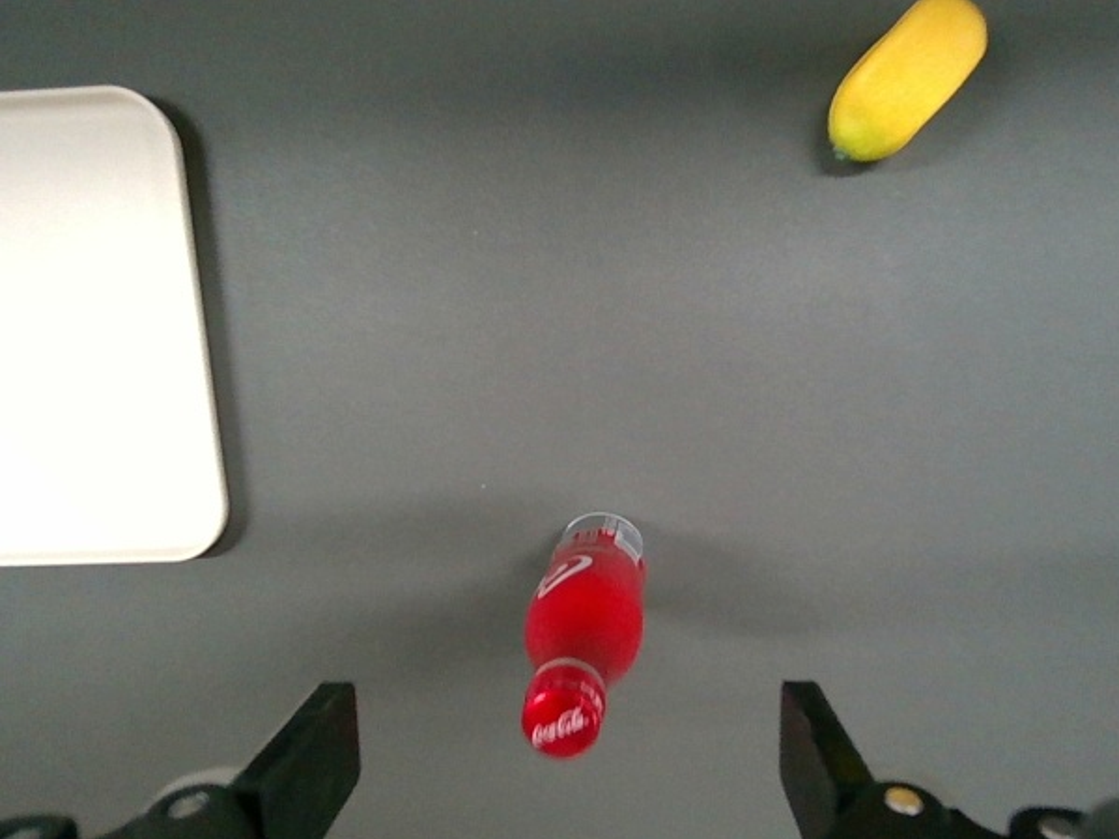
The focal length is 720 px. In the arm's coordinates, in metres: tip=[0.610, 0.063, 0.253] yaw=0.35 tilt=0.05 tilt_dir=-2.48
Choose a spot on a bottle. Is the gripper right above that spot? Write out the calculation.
Bottle: pixel (583, 656)
Going straight down, the gripper lands at: (612, 475)
Gap right in the picture ≈ -0.006 m
Gap up in the picture ≈ -0.043 m
Picture right, in the arm's axes = (cos(yaw), sin(yaw)) = (cos(0.35), sin(0.35)) = (0.939, 0.343)
Picture up, in the arm's axes = (-sin(yaw), cos(yaw)) = (-0.343, 0.939)
Move = gap right × picture right + gap up × picture up = -0.006 × (0.939, 0.343) + (-0.043) × (-0.343, 0.939) = (0.009, -0.042) m
Target = tip + move = (0.610, 0.063) + (0.009, -0.042) = (0.619, 0.021) m
Distance to move = √(0.009² + (-0.042)²) = 0.043 m
Lined up (within 0.02 m)? 0.043 ≥ 0.02, so no
